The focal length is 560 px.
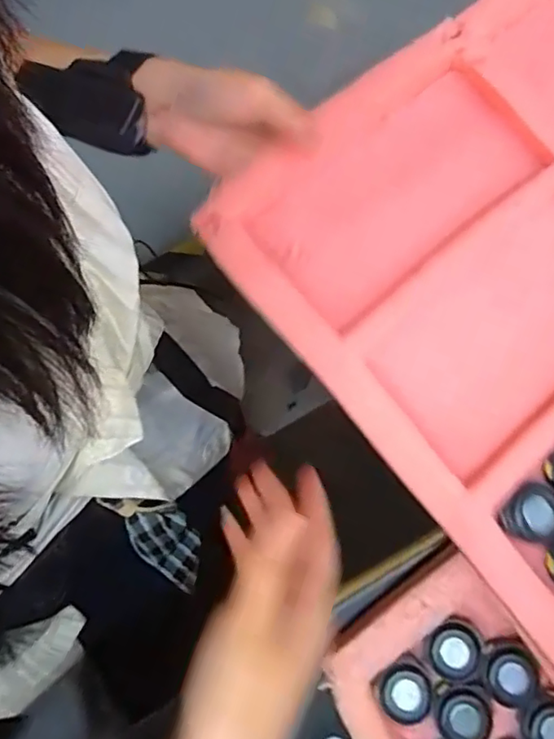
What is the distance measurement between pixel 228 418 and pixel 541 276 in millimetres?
303

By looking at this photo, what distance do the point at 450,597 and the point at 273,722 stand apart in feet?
0.42

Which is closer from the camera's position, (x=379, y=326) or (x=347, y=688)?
(x=379, y=326)

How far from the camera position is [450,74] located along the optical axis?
300 millimetres

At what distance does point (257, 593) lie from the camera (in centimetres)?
22.9

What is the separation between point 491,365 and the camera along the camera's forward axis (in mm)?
296

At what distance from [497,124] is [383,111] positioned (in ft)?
0.22

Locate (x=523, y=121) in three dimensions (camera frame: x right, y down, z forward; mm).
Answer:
(141, -144, 300)

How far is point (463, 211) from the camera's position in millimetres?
300

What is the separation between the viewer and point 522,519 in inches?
11.21

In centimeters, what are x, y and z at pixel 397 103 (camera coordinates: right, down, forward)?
(6.9, -15.2, 29.7)

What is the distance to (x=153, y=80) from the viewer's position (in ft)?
1.00

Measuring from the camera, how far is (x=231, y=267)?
0.29 m

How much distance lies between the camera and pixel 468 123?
300 millimetres

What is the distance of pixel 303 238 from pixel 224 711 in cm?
21.1

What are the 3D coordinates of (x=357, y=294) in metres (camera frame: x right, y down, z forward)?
(0.043, -0.042, 0.293)

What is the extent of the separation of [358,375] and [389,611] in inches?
5.24

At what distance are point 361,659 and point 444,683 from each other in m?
0.04

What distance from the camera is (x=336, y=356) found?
283mm
